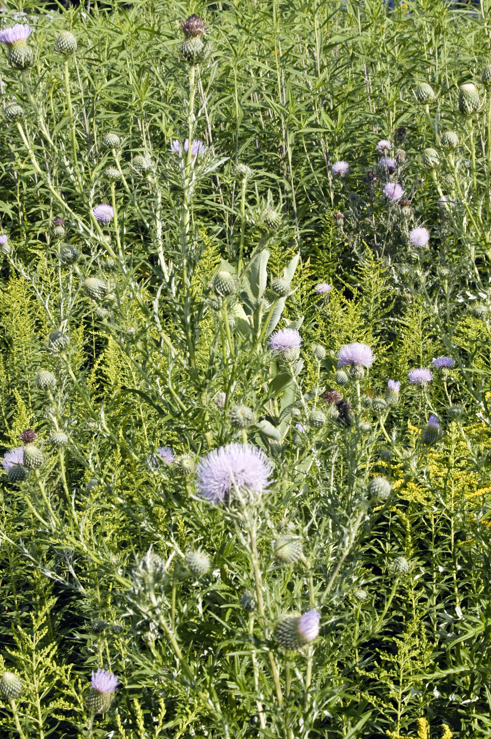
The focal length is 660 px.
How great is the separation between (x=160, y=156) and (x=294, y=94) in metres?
1.83

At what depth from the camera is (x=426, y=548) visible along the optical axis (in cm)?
332

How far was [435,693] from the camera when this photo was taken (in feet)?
7.52

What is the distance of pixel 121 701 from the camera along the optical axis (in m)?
2.45

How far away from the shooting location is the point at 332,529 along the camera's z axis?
2422mm

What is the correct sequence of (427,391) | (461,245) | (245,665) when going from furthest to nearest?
(461,245) > (427,391) > (245,665)

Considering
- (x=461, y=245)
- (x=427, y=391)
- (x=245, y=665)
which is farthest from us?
(x=461, y=245)

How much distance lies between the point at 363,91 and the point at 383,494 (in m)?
4.42

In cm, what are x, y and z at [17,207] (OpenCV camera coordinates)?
(-175, -124, 504)

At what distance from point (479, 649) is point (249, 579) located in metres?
1.11

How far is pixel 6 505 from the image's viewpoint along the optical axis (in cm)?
330

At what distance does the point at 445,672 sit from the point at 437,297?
5.29 feet

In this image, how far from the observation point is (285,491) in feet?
7.17

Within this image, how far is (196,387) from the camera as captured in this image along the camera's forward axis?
6.99 feet

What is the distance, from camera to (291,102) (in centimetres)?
457

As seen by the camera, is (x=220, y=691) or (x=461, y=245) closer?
(x=220, y=691)

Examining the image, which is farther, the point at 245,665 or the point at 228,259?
the point at 228,259

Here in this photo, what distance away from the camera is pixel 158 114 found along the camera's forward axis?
15.3 feet

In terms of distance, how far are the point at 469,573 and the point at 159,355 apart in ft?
5.28

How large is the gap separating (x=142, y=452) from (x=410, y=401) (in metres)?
1.83

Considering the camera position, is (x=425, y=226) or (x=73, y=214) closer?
(x=73, y=214)

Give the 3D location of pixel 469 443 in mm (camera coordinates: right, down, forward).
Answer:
(845, 278, 2477)

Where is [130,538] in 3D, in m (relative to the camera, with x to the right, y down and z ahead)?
(-0.46, 0.68, 2.64)
